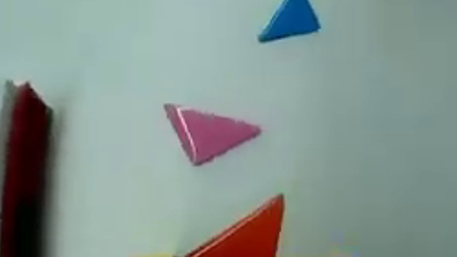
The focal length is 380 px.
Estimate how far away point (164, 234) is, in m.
0.134
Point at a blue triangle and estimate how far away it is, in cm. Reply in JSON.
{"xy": [289, 13], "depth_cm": 17.4}
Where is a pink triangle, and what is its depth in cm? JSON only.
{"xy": [207, 131], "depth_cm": 15.1}
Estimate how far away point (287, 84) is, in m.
0.158
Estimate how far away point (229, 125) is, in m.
0.151
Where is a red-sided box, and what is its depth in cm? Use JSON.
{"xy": [26, 203], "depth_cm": 13.9}
